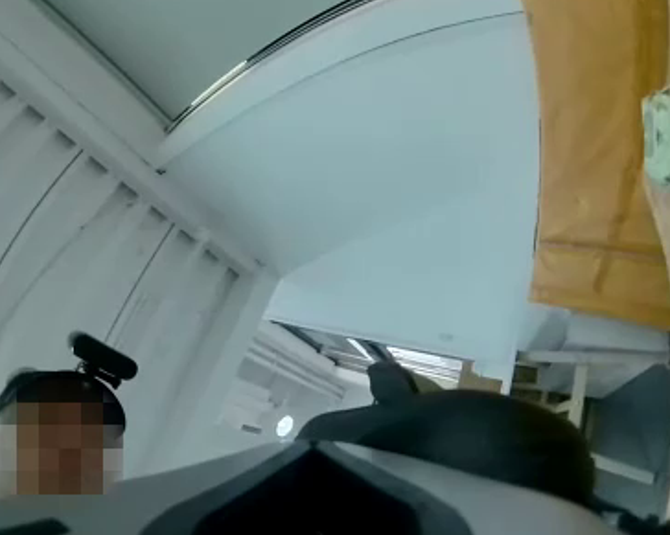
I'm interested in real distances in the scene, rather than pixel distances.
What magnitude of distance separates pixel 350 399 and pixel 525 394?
5313 millimetres

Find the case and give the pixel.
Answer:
(665, 140)

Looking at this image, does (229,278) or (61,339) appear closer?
(61,339)

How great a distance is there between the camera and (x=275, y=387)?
517.9 centimetres

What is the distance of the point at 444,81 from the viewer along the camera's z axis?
2.097ft

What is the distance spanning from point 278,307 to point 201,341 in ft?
3.887

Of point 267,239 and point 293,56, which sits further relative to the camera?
point 267,239

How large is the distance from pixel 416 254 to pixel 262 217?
847mm

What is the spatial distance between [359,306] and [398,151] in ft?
4.483

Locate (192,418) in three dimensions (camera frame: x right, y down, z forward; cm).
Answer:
(-93.2, 97.6, 150.3)

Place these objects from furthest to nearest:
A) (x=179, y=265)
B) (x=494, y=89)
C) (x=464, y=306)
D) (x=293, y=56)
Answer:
(x=179, y=265) → (x=464, y=306) → (x=293, y=56) → (x=494, y=89)

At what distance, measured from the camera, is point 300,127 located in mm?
934

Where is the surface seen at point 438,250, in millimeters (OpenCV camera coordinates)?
(467, -80, 1223)

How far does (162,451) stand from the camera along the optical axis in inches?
55.66

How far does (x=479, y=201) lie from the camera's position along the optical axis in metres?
0.913

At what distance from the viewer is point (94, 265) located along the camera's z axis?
126.7cm

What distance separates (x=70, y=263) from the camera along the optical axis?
1158mm

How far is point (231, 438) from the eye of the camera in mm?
4256
